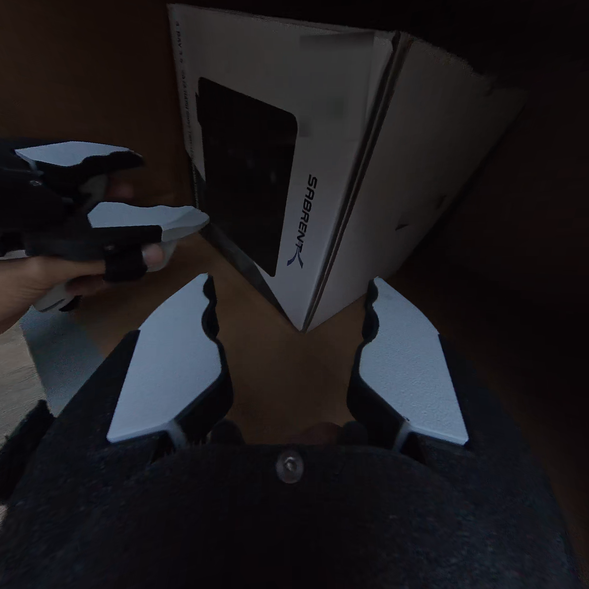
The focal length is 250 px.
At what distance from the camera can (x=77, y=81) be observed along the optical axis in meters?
0.211

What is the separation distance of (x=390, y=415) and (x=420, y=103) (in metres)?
0.184

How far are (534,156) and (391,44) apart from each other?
0.338 m

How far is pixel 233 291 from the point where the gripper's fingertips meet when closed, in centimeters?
18.4

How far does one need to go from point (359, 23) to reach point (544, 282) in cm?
44.6

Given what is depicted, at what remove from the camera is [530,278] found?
380mm

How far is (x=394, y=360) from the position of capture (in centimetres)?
7.7

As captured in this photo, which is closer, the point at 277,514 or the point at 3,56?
the point at 277,514

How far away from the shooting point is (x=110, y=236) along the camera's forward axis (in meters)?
0.157

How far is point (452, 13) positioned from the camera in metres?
0.297

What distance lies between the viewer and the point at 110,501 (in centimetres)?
4.4

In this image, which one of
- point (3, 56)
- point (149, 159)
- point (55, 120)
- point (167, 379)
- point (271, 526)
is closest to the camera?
point (271, 526)

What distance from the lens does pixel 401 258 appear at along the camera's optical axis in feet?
1.192

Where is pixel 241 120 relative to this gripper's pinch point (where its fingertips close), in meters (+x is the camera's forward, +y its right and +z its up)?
(0.073, -0.044, 0.142)

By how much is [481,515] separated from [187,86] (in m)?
0.361

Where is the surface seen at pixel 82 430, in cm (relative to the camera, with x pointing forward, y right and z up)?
(5.7, -4.9, -3.1)

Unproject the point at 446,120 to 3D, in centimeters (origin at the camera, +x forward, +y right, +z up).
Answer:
(19.1, 11.7, 13.4)

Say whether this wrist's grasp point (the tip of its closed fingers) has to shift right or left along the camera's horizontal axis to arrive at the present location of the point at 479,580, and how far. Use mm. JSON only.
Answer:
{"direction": "right", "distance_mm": 29}

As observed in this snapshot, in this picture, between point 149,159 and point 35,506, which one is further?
point 149,159

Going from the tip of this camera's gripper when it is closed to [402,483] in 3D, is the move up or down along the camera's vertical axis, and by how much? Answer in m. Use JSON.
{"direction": "down", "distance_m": 0.046}

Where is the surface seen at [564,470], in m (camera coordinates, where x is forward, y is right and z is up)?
(0.227, 0.248, -0.161)

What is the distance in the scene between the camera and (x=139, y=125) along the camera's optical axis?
0.863 ft

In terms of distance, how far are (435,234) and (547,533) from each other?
1.575 ft

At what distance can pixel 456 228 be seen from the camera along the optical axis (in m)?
0.426

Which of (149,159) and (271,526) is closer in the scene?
(271,526)

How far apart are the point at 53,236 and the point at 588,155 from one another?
523mm

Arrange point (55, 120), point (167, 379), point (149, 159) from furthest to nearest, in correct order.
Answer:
point (149, 159) > point (55, 120) > point (167, 379)
